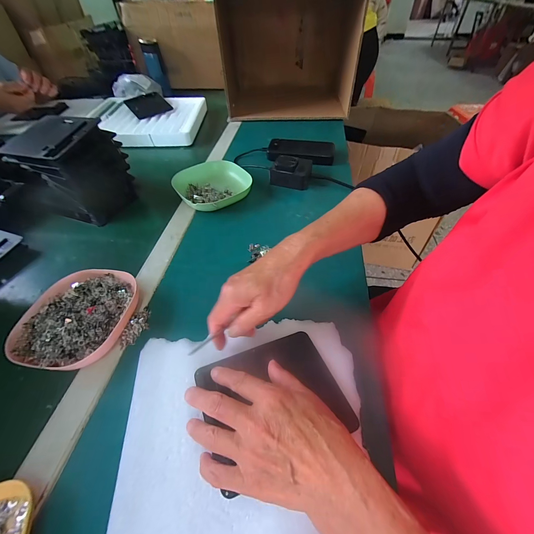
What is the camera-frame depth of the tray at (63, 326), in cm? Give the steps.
Edge pixels: (30, 367), (126, 272)
Real size across the view ≈ 17.4 cm
Size in pixels = √((126 - 30)² + (367 - 272)²) = 135 px
Focal length ≈ 260 px
Depth = focal length × real size / size in pixels = 260 × 17.4 / 135 = 33.5 cm
